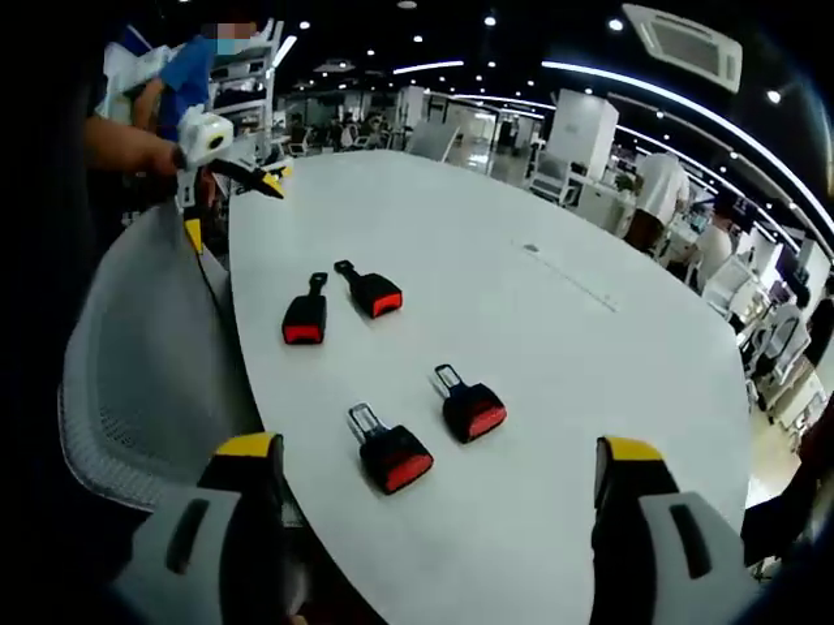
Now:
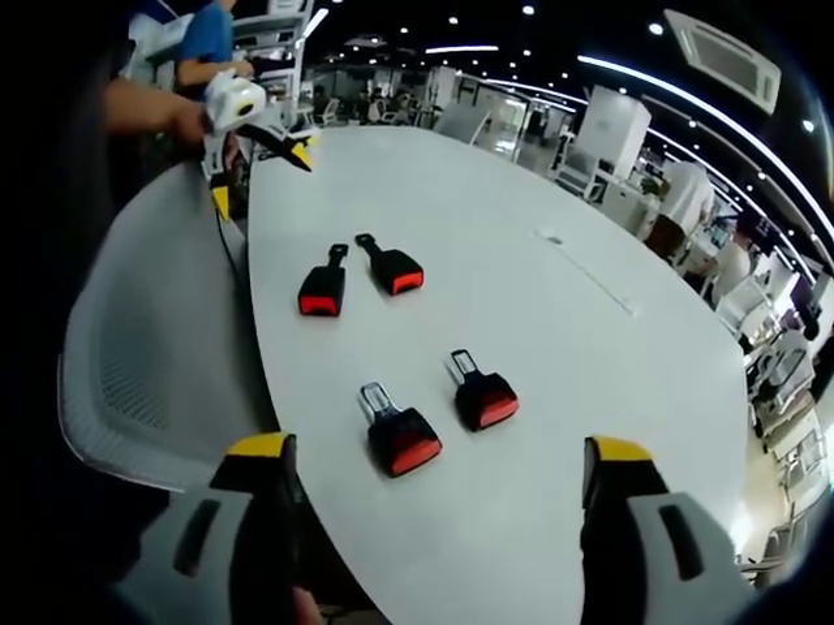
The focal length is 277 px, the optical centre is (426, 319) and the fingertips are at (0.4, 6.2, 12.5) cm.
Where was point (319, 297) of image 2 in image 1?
[303, 326]
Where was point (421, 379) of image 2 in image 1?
[407, 397]
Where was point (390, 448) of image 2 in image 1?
[382, 466]
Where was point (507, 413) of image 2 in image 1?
[496, 421]
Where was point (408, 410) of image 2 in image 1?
[397, 428]
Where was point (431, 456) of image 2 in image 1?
[424, 470]
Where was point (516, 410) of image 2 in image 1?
[504, 418]
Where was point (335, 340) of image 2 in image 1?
[321, 366]
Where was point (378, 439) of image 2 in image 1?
[370, 458]
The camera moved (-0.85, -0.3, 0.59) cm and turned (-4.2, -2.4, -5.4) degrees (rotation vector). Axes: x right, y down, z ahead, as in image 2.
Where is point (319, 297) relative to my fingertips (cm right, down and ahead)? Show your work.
Same point in image 1: (303, 326)
Lens distortion: small
Without the rotation = (303, 326) rotated by (4.2, 2.4, 5.4) degrees = (317, 295)
Parallax in x = 317 − 319 = -2 px, too small to triangulate
Depth by eye ≈ 29.8 cm
Right of the camera ≈ -12.2 cm
Down from the camera ≈ -2.5 cm
Offset = (right, down, depth) − fingertips = (-12.2, -2.5, 29.8) − (0.4, 6.2, 12.5) = (-12.6, -8.7, 17.3) cm
Between the fingers? no
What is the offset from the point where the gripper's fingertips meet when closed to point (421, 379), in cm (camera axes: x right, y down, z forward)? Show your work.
Same point in image 1: (407, 397)
Lens distortion: small
Without the rotation = (407, 397) rotated by (4.2, 2.4, 5.4) degrees = (413, 374)
Parallax in x = 413 − 421 = -8 px, too small to triangulate
Depth by eye ≈ 27.6 cm
Right of the camera = (x − centre x) × depth ÷ focal length = (421 − 426) × 27.6 ÷ 277 = -0.5 cm
Down from the camera = (y − centre y) × depth ÷ focal length = (379 − 319) × 27.6 ÷ 277 = 6.0 cm
Offset = (right, down, depth) − fingertips = (-0.5, 6.0, 27.6) − (0.4, 6.2, 12.5) = (-0.9, -0.2, 15.1) cm
Between the fingers? no
